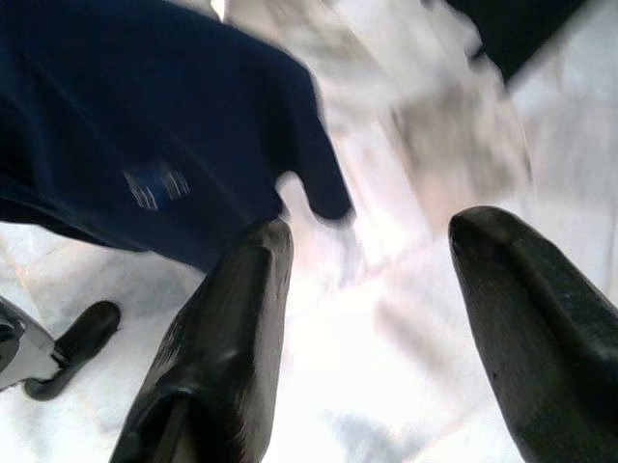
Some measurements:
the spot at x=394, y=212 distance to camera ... 86 cm
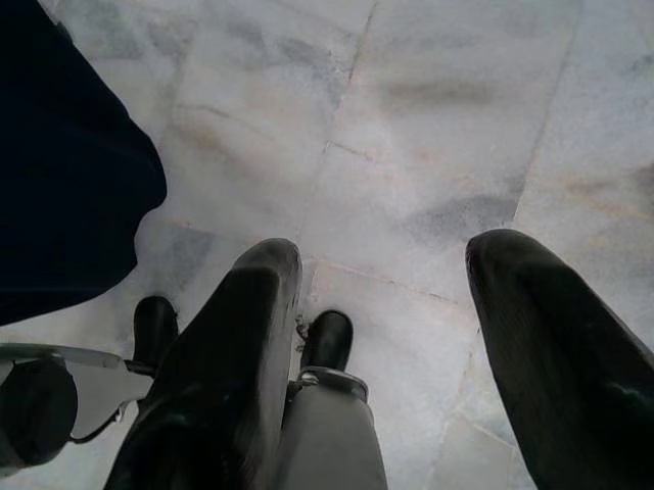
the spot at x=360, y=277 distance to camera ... 66 cm
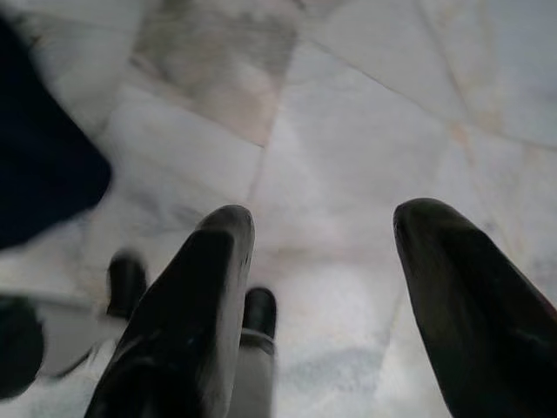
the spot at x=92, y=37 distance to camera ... 83 cm
